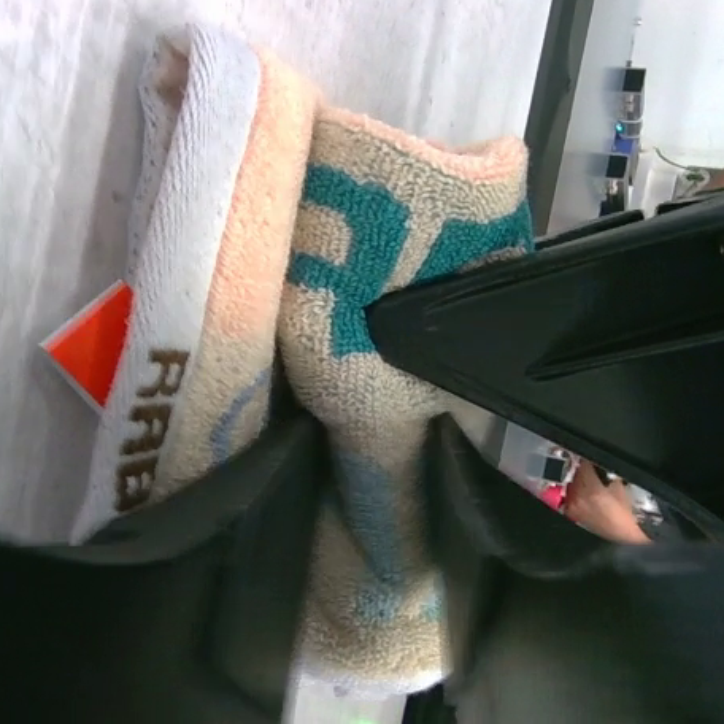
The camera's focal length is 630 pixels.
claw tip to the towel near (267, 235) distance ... 57 mm
